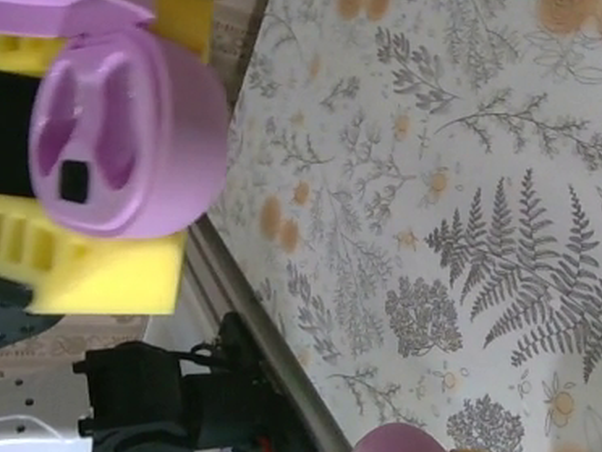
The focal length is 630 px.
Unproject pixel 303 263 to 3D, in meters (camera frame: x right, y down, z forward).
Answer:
(0.003, 0.031, 0.523)

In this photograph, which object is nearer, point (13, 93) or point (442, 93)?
point (13, 93)

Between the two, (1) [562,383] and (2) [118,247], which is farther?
(1) [562,383]

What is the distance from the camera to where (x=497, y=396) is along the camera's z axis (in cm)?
33.4

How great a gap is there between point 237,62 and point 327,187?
293 mm

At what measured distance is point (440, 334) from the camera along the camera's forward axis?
0.377m

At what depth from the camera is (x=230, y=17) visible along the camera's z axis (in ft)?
2.326

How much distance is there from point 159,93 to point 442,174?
0.983 feet

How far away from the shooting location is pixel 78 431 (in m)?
0.442

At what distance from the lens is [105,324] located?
2.738ft

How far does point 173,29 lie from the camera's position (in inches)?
6.06

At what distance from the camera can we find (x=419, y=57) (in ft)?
1.381

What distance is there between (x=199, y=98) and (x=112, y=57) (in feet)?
0.068

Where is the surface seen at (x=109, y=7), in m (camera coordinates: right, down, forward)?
(-0.036, -0.042, 0.129)

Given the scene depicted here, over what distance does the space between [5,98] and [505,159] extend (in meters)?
0.250

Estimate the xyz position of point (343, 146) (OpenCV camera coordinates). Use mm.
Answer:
(34, -61, 490)

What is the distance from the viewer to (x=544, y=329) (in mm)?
311

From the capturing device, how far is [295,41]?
0.575 metres

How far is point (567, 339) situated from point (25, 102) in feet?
0.828

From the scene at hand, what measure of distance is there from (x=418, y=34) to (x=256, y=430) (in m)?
0.335

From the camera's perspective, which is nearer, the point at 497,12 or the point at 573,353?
the point at 573,353

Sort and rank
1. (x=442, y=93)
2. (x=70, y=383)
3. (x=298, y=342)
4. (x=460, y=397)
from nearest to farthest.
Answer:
1. (x=460, y=397)
2. (x=442, y=93)
3. (x=70, y=383)
4. (x=298, y=342)

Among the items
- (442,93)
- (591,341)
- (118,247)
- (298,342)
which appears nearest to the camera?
(118,247)
